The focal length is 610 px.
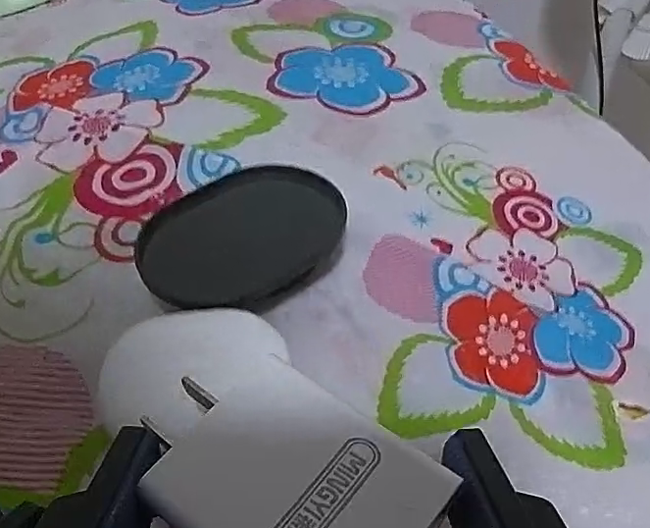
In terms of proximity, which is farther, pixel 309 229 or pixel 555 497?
pixel 309 229

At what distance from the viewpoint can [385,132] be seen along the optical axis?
267 millimetres

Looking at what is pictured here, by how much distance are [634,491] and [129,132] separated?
0.825 ft

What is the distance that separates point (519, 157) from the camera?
0.254 meters

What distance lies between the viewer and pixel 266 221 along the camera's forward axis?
201 millimetres

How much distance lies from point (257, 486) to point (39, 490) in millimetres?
88

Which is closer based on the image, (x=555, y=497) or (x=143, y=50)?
(x=555, y=497)

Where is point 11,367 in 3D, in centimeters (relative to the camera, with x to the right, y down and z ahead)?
(-10.2, 3.3, 17.6)

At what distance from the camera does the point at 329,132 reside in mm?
267

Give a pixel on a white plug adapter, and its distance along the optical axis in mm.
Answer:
(308, 499), 94 mm

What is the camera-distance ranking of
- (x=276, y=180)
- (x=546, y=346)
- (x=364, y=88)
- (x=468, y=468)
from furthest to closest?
(x=364, y=88) > (x=276, y=180) > (x=546, y=346) > (x=468, y=468)

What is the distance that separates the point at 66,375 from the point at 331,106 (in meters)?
0.177

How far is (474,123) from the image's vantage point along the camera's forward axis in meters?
0.275

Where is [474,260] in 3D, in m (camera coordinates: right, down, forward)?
(0.053, -0.001, 0.210)

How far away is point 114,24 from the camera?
1.246 ft

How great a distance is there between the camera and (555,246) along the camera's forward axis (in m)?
0.214

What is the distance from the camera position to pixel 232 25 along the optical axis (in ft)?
1.191

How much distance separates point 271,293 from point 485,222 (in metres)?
0.087
